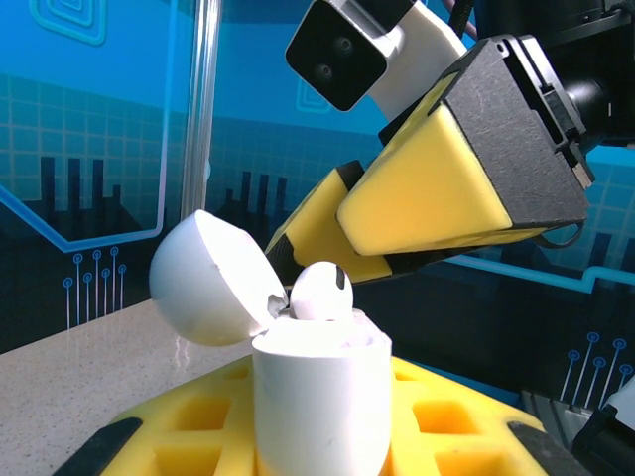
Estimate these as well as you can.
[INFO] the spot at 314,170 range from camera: 0.776 meters
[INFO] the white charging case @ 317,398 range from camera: 0.050 meters
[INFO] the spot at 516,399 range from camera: 0.670 meters
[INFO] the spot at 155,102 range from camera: 0.748 meters
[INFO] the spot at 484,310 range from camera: 0.687 meters
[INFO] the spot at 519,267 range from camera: 0.656 meters
